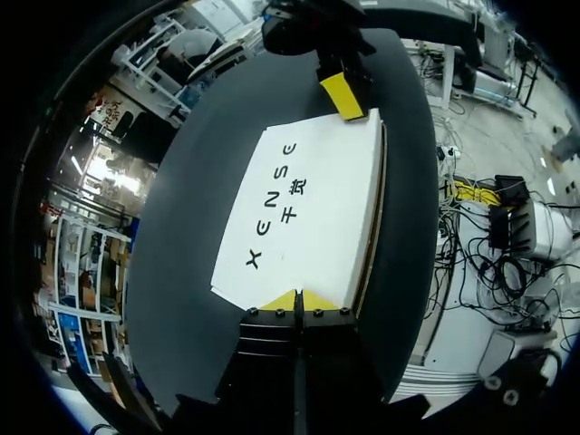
From this vantage point, how far off is point (177,169)? Answer in centimetres. Roughly is fine.
41
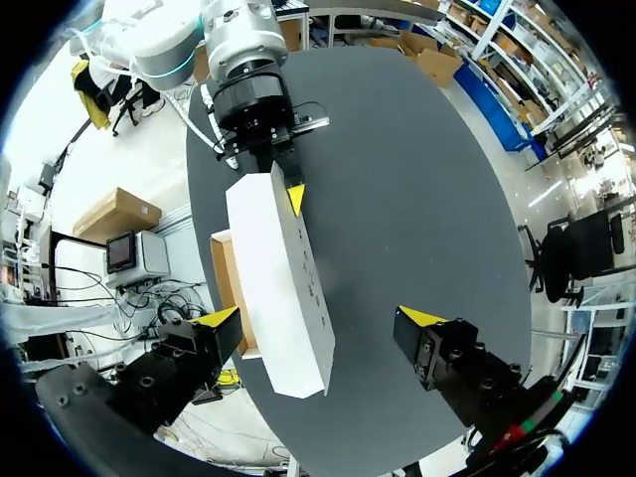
From this vantage point, how far off is point (196,117)? Answer in centimetres. Roughly is fine.
39
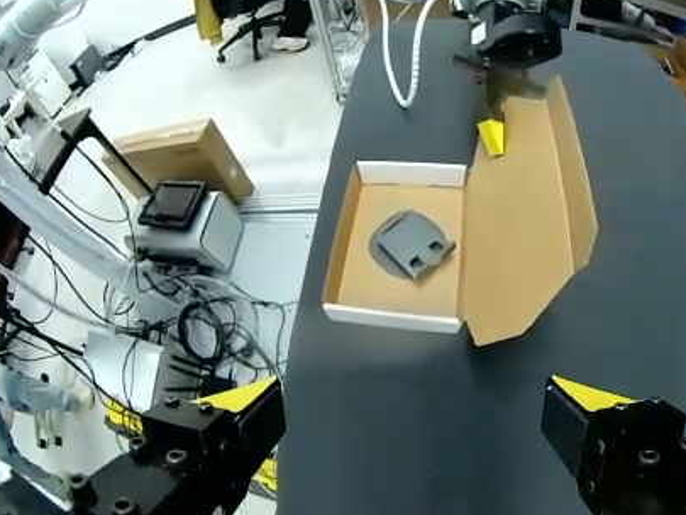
From this vantage point, how far off is point (295,60)? Answer in centimetres. Roughly is fine.
208
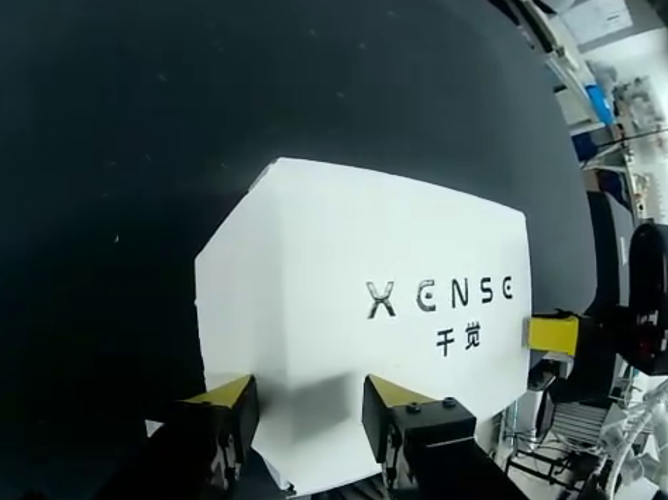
From this vantage point, how far off is point (523,309)? Answer in centimetres. Roughly is fine.
19
